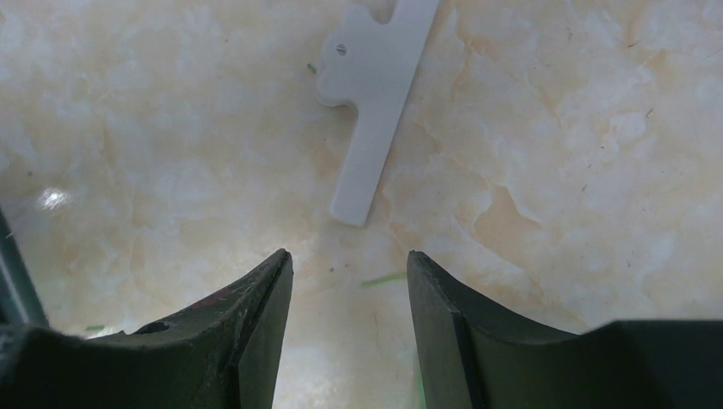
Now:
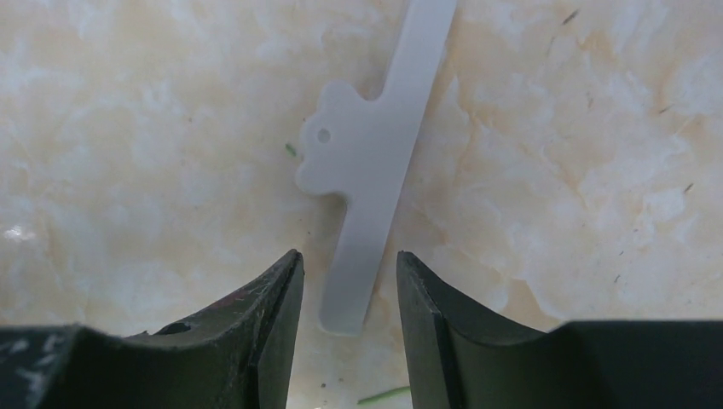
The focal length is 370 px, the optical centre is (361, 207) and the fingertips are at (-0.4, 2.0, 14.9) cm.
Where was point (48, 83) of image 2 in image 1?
[105, 4]
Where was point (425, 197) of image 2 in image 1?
[424, 113]
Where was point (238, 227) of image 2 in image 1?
[265, 133]
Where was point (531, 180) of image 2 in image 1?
[515, 101]
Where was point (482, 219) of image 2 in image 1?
[472, 133]
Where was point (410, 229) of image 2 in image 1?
[410, 139]
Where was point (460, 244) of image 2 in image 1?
[453, 153]
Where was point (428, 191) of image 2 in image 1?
[427, 108]
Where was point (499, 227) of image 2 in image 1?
[486, 140]
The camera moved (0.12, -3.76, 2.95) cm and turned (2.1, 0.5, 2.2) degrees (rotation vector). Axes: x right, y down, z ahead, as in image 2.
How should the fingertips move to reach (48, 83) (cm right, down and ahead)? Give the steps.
Same point in image 1: (105, 4)
Lens distortion: small
Without the rotation = (105, 4) rotated by (-2.1, -0.5, -2.2) degrees = (98, 30)
Parallax in y = 30 - 83 = -53 px
Pixels from centre = 30 - 207 = -177 px
Depth = (focal length * move down - pixels from centre * move ahead) / parallax = (370 * (-3.76) - (-177) * 2.95) / (-53) = (-1391.2 - (-522.15)) / (-53) = -869.05 / (-53) = 16.4 cm
Right of the camera ≈ -14.1 cm
Down from the camera ≈ -5.6 cm
From the fingertips = (right, down, depth) - fingertips = (-14.1, -5.6, 16.4) - (-0.4, 2.0, 14.9) = (-13.7, -7.6, 1.5) cm
Is that point where the fingertips would close? no
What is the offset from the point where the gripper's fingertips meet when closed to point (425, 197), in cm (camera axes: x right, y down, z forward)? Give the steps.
Same point in image 1: (424, 113)
Lens distortion: small
Without the rotation = (424, 113) rotated by (-2.1, -0.5, -2.2) degrees = (417, 125)
Parallax in y = 125 - 197 = -72 px
Pixels from centre = 125 - 207 = -82 px
Depth = (focal length * move down - pixels from centre * move ahead) / parallax = (370 * (-3.76) - (-82) * 2.95) / (-72) = (-1391.2 - (-241.9)) / (-72) = -1149.3 / (-72) = 16.0 cm
Right of the camera = (x - centre x) * depth / focal length = (425 - 361) * 16.0 / 370 = 2.8 cm
Down from the camera = (y - centre y) * depth / focal length = (197 - 207) * 16.0 / 370 = -0.4 cm
From the fingertips = (right, down, depth) - fingertips = (2.8, -0.4, 16.0) - (-0.4, 2.0, 14.9) = (3.2, -2.4, 1.1) cm
Is that point where the fingertips would close? no
